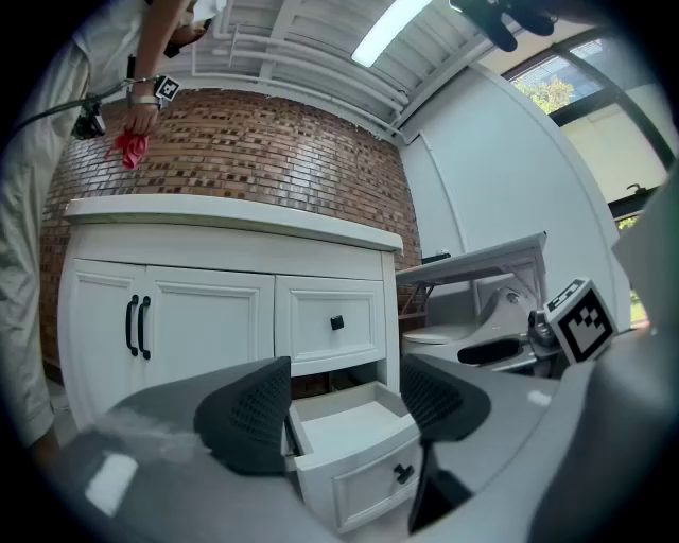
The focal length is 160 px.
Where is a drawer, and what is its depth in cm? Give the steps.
Location: (308, 302)
Endpoints: (330, 279), (330, 370)
Apparent size = 370 - 279 = 91 px
Actual size ≈ 21.4 cm
Distance from the camera = focal length * actual size / apparent size = 160 * 21.4 / 91 = 37.6 cm
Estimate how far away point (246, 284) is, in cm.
29.6
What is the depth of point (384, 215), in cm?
112.2
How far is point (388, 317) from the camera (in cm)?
43.3
